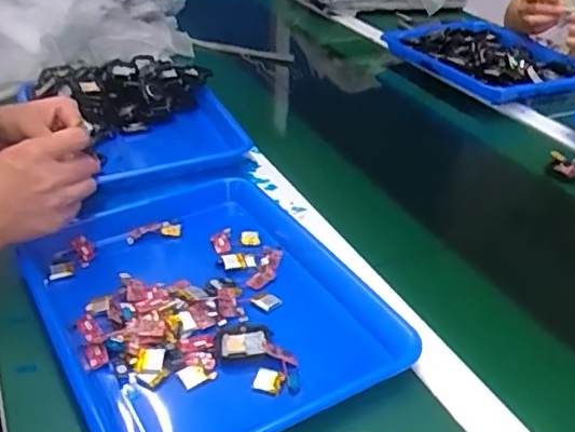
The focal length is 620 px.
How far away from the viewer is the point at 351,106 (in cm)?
140.0

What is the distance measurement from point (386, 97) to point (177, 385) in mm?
1008

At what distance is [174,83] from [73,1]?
0.24 meters

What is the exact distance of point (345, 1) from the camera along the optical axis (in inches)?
50.95

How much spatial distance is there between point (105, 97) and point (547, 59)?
70.7cm

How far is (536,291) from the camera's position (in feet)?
4.29

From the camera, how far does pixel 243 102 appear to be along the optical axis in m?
1.06

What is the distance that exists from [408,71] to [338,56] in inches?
10.58

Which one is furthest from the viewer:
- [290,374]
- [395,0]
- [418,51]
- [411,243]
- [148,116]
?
[395,0]

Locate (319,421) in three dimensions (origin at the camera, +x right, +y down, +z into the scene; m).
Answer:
(0.023, 0.143, 0.427)

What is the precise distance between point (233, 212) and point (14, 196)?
225 mm

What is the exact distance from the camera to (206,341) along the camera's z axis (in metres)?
0.51

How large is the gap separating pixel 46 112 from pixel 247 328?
32.6 cm

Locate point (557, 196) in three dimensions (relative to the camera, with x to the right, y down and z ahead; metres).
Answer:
(0.528, -0.039, 1.195)

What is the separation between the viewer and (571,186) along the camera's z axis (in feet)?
2.49

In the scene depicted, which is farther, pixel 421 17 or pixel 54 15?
pixel 421 17

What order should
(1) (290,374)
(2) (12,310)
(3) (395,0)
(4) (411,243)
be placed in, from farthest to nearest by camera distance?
(3) (395,0), (4) (411,243), (2) (12,310), (1) (290,374)

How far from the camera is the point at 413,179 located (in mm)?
1389

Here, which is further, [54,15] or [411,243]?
[54,15]

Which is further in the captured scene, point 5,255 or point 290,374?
point 5,255

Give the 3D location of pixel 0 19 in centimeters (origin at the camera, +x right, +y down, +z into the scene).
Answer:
(-40.3, -27.5, 92.5)

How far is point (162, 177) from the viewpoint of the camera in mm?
729

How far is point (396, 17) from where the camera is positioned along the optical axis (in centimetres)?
131.0
